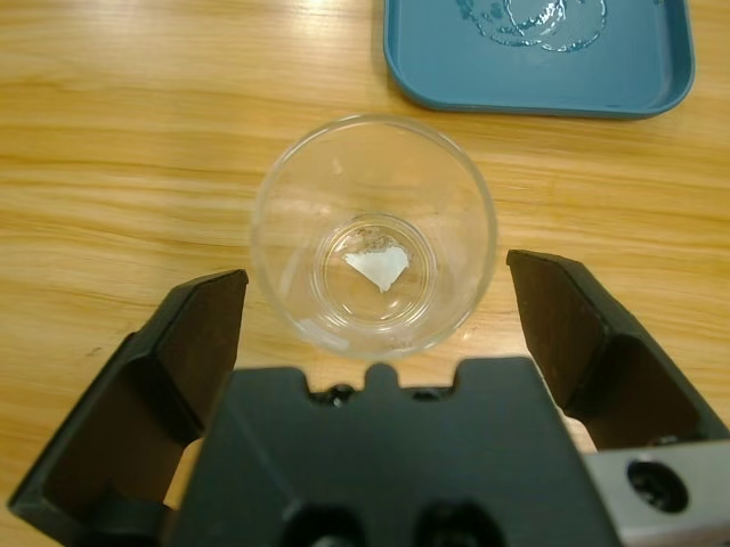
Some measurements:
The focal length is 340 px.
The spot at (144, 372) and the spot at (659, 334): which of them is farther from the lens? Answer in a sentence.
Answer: For the spot at (144, 372) versus the spot at (659, 334), the deeper object is the spot at (659, 334).
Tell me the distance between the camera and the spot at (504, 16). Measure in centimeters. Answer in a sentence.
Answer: The range from the camera to the spot at (504, 16) is 18.9 centimetres.
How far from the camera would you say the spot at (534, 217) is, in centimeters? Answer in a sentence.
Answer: From the lens, the spot at (534, 217) is about 18.2 centimetres away.
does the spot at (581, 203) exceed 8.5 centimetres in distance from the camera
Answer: Yes.
